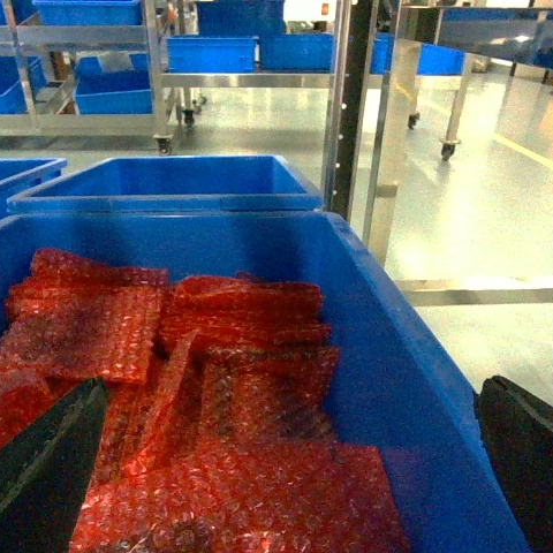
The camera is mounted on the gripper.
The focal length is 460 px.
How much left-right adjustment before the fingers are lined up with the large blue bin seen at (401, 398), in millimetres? right 69
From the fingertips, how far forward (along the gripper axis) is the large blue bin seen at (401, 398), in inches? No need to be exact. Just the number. 4
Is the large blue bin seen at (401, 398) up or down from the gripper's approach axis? down
